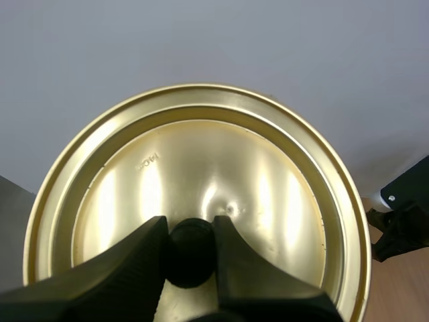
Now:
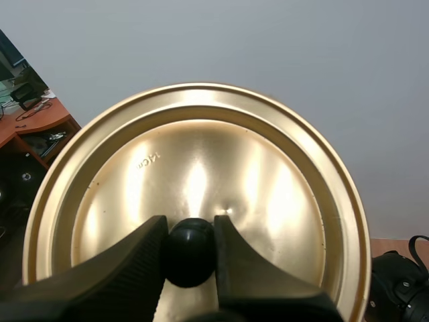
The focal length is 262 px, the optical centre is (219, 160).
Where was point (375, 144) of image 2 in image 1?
[320, 98]
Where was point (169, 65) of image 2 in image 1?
out of view
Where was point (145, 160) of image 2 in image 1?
moved
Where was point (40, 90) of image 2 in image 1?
out of view
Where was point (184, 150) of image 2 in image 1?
moved
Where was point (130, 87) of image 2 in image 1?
out of view
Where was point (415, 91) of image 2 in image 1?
[387, 21]
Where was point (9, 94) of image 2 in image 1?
out of view
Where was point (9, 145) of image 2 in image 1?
out of view
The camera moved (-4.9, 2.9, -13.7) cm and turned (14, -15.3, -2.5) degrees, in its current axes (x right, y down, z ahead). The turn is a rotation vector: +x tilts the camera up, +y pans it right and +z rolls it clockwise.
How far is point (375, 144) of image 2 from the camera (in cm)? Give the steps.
In image 1: (320, 98)
Lens distortion: small
Corrected for the turn = (320, 98) rotated by (-14, 15.3, 2.5) degrees = (409, 166)
Parallax in x = 409 - 375 = 34 px
Pixels from centre = 409 - 219 = 190 px
Depth = (focal length * move right - pixels from centre * move ahead) / parallax = (262 * (-4.9) - 190 * (-13.7)) / 34 = (-1283.8 - (-2603)) / 34 = 1319.2 / 34 = 38.8 cm
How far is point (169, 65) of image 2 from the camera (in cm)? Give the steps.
In image 1: out of view, so can't triangulate
Depth ≈ 38.0 cm
